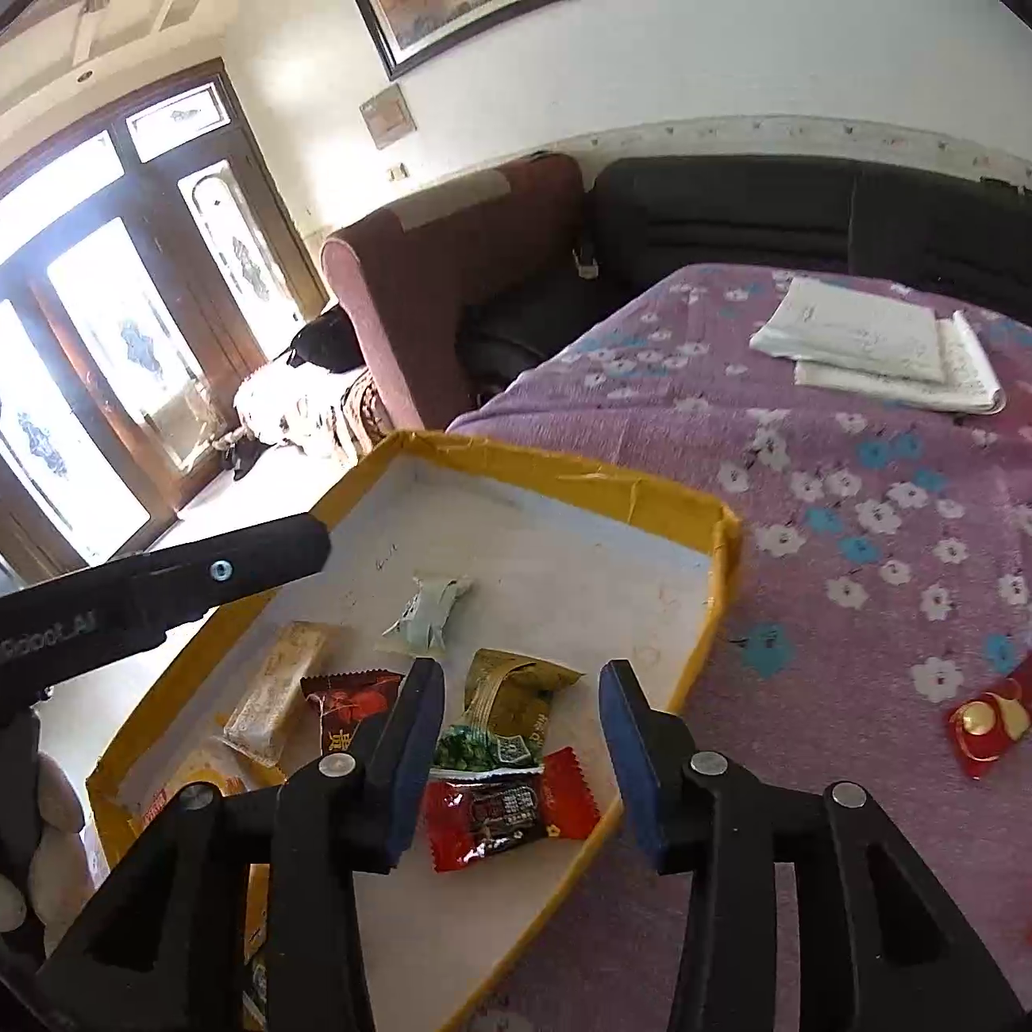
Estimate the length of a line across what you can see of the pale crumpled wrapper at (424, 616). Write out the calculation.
True size ≈ 4.2 cm
Edges: (409, 656), (439, 578)
Size in pixels = √((439 - 409)² + (656 - 578)²) = 84 px
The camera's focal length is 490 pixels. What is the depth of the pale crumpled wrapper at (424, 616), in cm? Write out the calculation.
Distance = focal length · true size / size in pixels = 490 · 4.2 / 84 = 24.5 cm
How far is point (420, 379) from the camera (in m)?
1.309
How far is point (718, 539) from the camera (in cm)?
19.1
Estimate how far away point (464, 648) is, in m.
0.238
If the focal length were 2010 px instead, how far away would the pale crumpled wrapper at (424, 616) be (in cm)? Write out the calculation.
Distance = focal length · true size / size in pixels = 2010 · 4.2 / 84 = 100.5 cm
